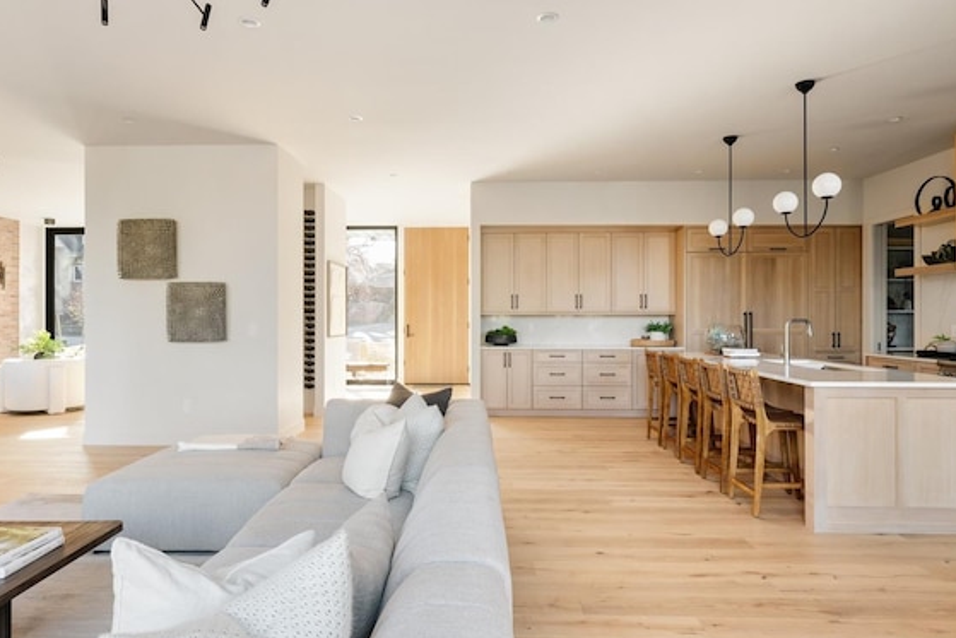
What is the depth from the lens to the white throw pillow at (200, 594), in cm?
99.8
